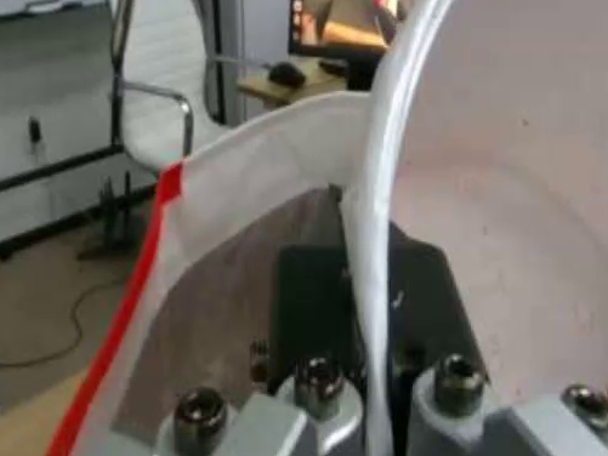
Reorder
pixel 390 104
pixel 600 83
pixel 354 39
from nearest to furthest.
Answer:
pixel 390 104 → pixel 600 83 → pixel 354 39

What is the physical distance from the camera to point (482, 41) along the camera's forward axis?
0.673 feet

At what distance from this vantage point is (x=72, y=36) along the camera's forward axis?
2765 mm

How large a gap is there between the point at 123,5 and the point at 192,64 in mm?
390

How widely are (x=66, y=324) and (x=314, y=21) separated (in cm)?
151.5

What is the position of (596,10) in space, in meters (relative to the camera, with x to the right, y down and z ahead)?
(0.104, -0.058, 0.210)

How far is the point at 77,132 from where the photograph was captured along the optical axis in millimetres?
2875

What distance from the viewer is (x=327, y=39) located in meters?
1.28

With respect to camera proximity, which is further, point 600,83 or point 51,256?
point 51,256

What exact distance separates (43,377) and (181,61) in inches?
42.46

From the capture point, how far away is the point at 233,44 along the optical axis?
3.28m

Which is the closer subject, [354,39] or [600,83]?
[600,83]

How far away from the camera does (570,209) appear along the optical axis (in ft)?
0.80

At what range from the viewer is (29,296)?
7.999 feet

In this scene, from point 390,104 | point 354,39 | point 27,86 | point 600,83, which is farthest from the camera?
point 27,86

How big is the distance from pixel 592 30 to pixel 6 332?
94.43 inches

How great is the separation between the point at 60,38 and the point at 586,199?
2.85m

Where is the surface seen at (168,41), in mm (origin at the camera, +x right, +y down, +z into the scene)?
(-550, -565, 2375)

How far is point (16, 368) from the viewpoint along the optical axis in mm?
2074

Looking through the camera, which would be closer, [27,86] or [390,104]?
[390,104]

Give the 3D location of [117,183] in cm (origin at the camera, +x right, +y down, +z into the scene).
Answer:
(-96.2, -17.1, 301.2)

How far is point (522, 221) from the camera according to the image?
238 mm

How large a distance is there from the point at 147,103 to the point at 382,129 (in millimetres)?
2109
